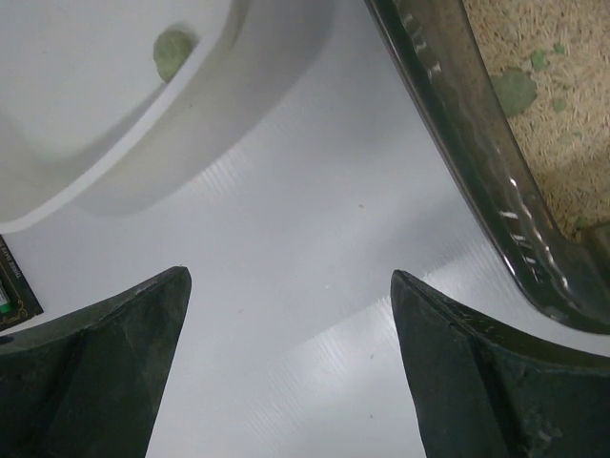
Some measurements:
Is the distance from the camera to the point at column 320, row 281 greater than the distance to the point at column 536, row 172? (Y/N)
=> Y
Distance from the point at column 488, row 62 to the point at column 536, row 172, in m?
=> approximately 0.082 m
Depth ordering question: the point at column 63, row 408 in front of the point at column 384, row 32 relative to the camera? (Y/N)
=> Y
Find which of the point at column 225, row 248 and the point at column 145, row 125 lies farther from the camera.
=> the point at column 225, row 248
